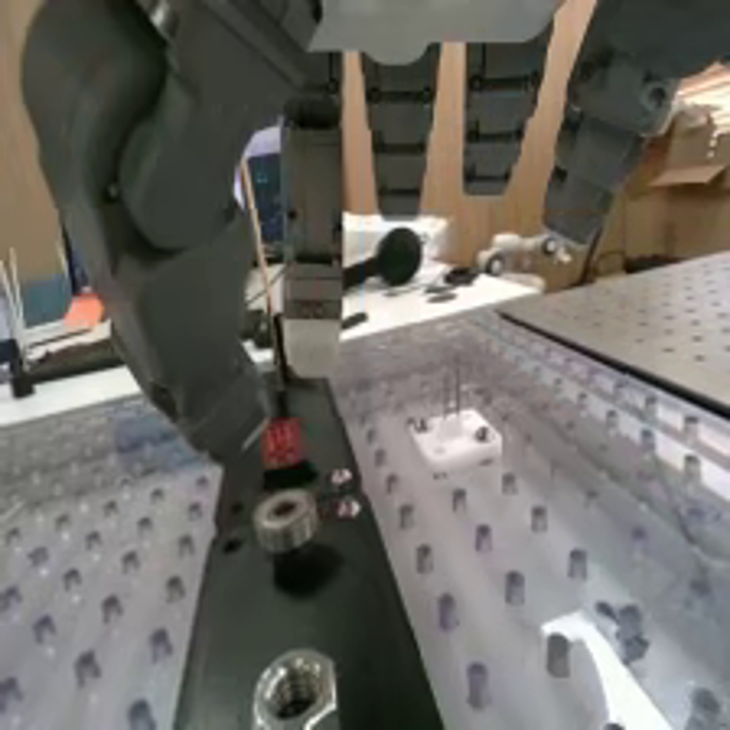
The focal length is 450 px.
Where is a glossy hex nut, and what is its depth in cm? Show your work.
Location: (298, 692)
Edge pixels: (255, 689), (337, 689)
Size in pixels = 337 - 255 = 82 px
Actual size: about 1.9 cm
Depth = focal length * actual size / size in pixels = 450 * 1.9 / 82 = 10.4 cm
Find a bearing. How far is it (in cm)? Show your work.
Location: (288, 529)
Edge pixels: (255, 521), (317, 521)
Size in pixels = 317 - 255 = 62 px
Actual size: about 2.2 cm
Depth = focal length * actual size / size in pixels = 450 * 2.2 / 62 = 16.0 cm
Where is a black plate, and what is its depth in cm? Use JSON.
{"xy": [366, 637], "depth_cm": 13.4}
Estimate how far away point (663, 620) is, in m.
0.131
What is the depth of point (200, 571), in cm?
18.5
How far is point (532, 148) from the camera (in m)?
2.780
